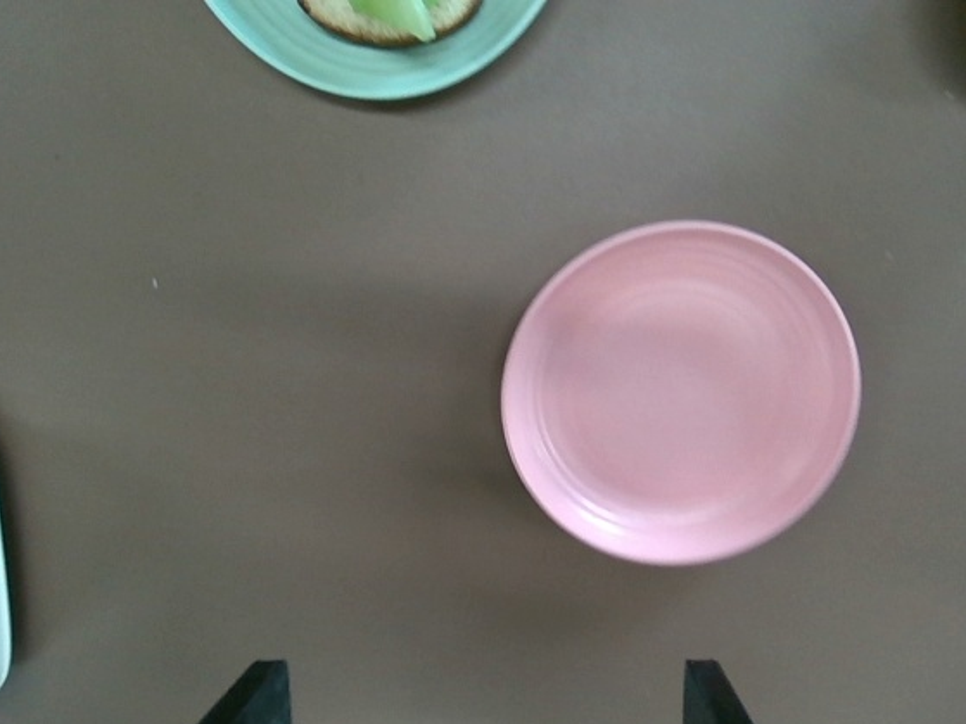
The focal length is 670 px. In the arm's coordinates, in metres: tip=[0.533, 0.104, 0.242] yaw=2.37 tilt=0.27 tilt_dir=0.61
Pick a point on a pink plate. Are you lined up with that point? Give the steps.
Pink plate: at (681, 381)
Spot straight below the gripper: (532, 391)
Error right in the image ≈ 0.087 m
Error up in the image ≈ 0.001 m
Image right, in the arm's axes = (cos(yaw), sin(yaw)) = (cos(2.37), sin(2.37)) = (-0.717, 0.697)
Image up, in the arm's axes = (-sin(yaw), cos(yaw)) = (-0.697, -0.717)
Move = error right × image right + error up × image up = 0.087 × (-0.717, 0.697) + 0.001 × (-0.697, -0.717) = (-0.063, 0.060) m
Goal = tip + move = (0.533, 0.104) + (-0.063, 0.060) = (0.470, 0.164) m
Distance to move = √((-0.063)² + 0.060²) = 0.087 m
Lined up (within 0.02 m)? 0.087 ≥ 0.02, so no
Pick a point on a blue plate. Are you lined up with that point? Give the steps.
Blue plate: at (273, 30)
Spot straight below the gripper: (532, 391)
Error right in the image ≈ -0.128 m
Error up in the image ≈ 0.188 m
Image right, in the arm's axes = (cos(yaw), sin(yaw)) = (cos(2.37), sin(2.37)) = (-0.717, 0.697)
Image up, in the arm's axes = (-sin(yaw), cos(yaw)) = (-0.697, -0.717)
Move = error right × image right + error up × image up = -0.128 × (-0.717, 0.697) + 0.188 × (-0.697, -0.717) = (-0.039, -0.224) m
Goal = tip + move = (0.533, 0.104) + (-0.039, -0.224) = (0.494, -0.120) m
Distance to move = √((-0.039)² + (-0.224)²) = 0.227 m
Lined up (within 0.02 m)? 0.227 ≥ 0.02, so no
